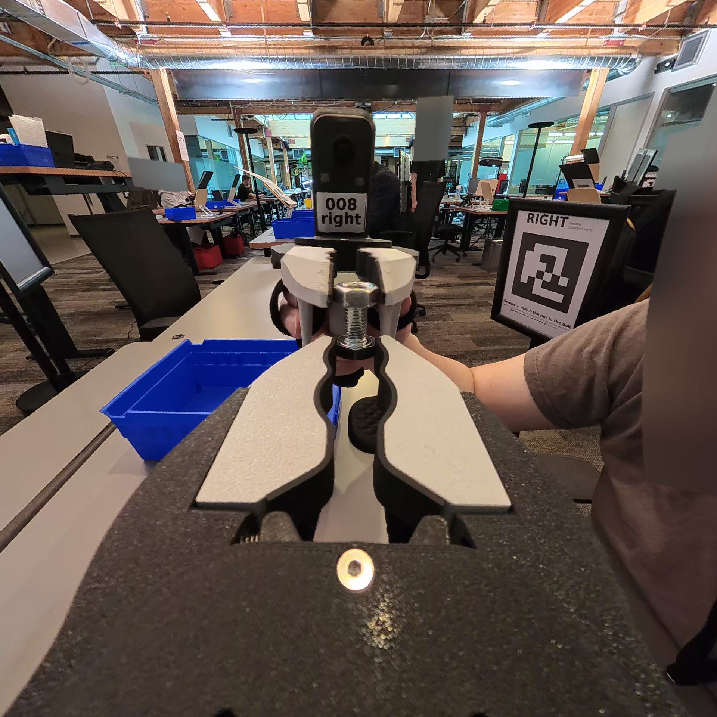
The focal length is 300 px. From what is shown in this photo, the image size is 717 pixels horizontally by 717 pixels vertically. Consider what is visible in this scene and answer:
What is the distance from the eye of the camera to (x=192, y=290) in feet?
5.102

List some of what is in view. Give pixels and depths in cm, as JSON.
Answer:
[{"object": "open blue bin", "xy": [155, 427], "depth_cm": 39.6}, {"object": "thick hex nut", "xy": [356, 291], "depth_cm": 11.8}, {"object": "grey table", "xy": [58, 446], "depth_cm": 47.1}, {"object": "silver bolt", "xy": [355, 322], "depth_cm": 12.6}]

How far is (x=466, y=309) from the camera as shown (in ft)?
9.625

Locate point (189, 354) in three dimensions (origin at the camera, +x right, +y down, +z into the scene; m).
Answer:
(-0.318, -0.007, 0.567)

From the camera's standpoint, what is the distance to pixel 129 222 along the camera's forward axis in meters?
1.288

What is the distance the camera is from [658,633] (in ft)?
0.869

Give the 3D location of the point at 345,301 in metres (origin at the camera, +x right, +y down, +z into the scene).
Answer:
(-0.005, -0.022, 0.118)

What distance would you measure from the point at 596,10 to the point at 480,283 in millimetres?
4730

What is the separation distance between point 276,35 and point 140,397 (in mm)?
6079

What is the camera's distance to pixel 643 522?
289 mm

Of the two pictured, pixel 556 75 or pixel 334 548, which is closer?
pixel 334 548

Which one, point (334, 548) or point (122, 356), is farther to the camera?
point (122, 356)

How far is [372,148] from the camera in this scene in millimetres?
211

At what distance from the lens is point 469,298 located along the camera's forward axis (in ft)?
10.476

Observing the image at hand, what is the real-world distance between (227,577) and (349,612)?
0.020m

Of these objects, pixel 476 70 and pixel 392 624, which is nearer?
pixel 392 624

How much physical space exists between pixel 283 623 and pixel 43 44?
25.662ft

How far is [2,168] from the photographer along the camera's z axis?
1.552 metres
